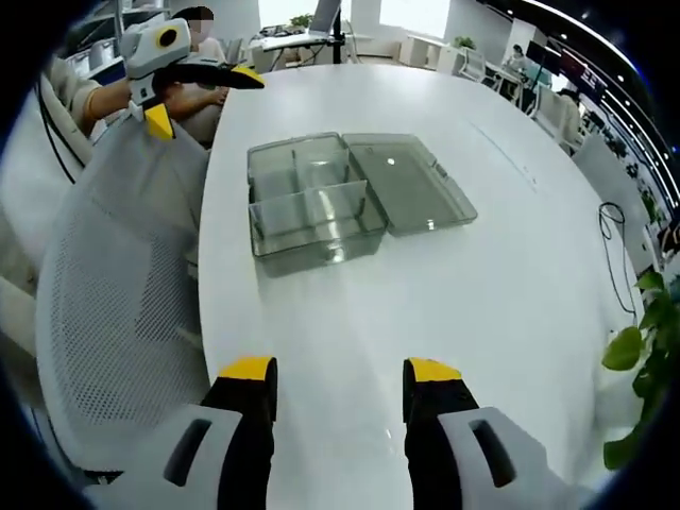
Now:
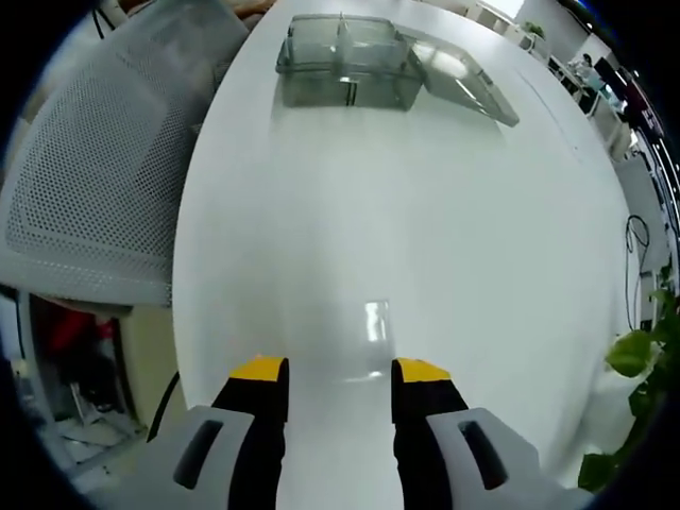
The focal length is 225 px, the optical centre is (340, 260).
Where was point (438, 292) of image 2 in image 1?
hidden
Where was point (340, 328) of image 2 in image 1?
[361, 448]
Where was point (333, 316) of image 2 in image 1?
[354, 442]
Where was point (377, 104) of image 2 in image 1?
[349, 255]
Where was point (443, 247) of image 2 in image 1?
hidden
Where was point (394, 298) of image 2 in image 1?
[394, 420]
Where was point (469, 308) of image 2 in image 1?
hidden
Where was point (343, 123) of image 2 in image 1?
[324, 286]
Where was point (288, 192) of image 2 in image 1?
[297, 366]
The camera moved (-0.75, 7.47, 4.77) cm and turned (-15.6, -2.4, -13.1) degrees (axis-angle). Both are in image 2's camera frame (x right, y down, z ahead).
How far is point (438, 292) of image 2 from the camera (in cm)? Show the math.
Match in image 1: hidden, so can't triangulate
Depth ≈ 13.4 cm
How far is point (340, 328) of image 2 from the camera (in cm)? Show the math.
Match in image 1: (361, 448)
Lens distortion: too large to triangulate
Depth ≈ 12.6 cm
